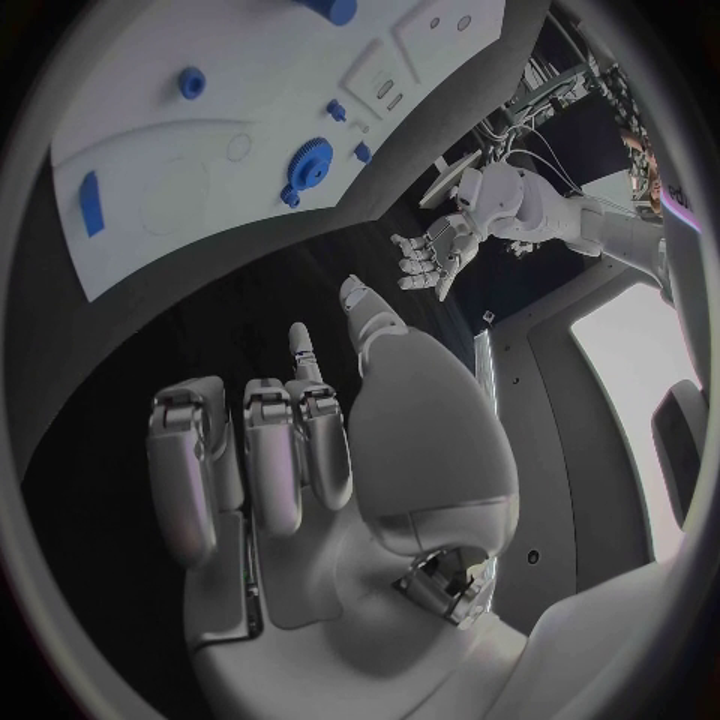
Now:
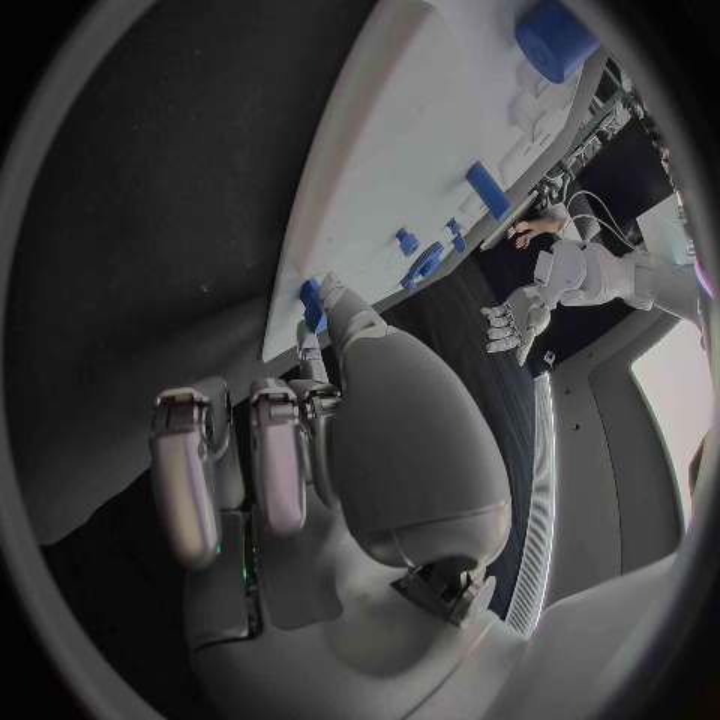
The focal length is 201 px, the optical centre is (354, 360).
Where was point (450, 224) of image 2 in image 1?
[331, 108]
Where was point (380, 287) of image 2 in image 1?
[240, 194]
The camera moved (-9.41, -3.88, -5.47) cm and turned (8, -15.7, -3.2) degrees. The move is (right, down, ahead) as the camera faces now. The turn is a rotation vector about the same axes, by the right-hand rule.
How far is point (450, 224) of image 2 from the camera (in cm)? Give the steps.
Match in image 1: (331, 108)
Lens distortion: too large to triangulate
Depth ≈ 21.8 cm
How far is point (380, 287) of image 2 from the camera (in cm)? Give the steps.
Match in image 1: (240, 194)
Lens distortion: too large to triangulate
Depth ≈ 25.7 cm
